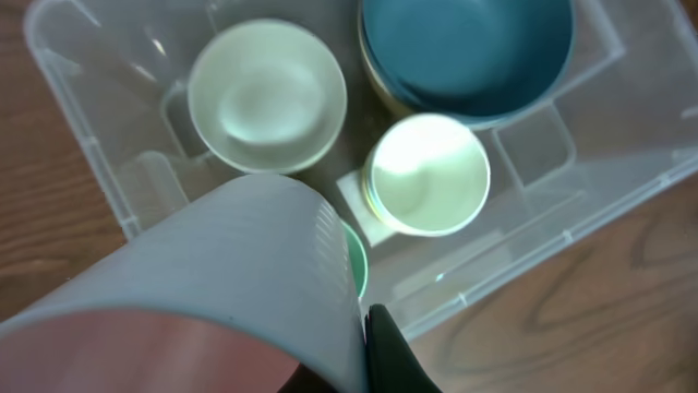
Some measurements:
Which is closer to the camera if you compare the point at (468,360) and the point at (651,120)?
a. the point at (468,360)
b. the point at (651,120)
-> b.
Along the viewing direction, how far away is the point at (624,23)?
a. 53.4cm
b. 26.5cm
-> b.
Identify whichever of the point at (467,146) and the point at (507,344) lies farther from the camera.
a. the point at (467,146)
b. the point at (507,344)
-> b.
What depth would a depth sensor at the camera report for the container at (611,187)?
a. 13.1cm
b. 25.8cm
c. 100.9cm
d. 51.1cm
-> b.
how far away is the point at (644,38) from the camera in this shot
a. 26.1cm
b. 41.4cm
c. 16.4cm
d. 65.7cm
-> a.
